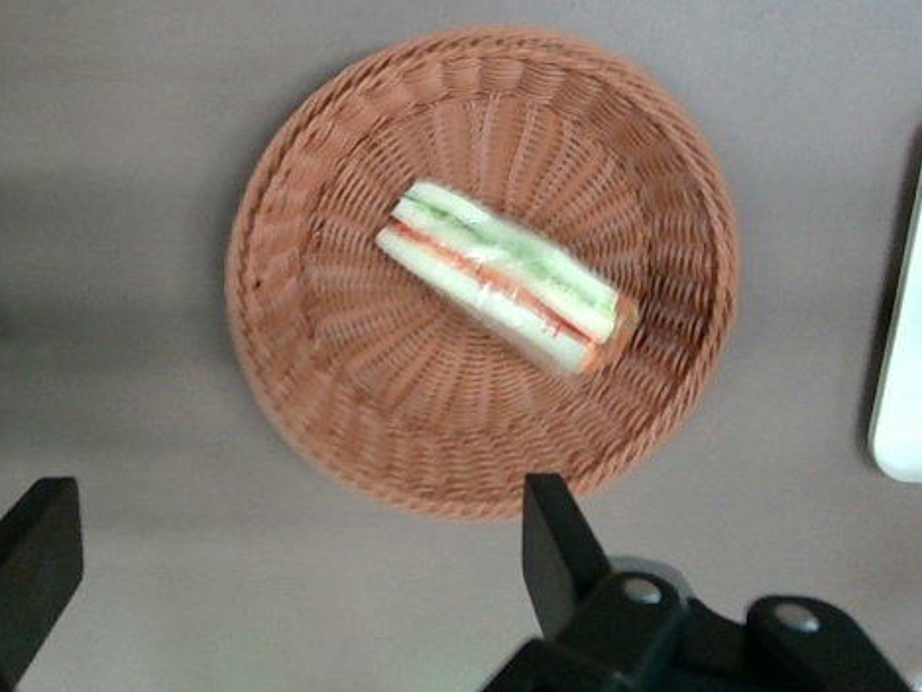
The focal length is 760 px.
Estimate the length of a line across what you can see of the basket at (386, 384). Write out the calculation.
Physical size ≈ 29.0 cm
Edge pixels: (239, 350), (725, 193)
Apparent size = √((725 - 239)² + (350 - 193)²) = 511 px
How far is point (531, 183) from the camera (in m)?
0.47
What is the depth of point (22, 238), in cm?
46.9
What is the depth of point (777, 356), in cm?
51.6
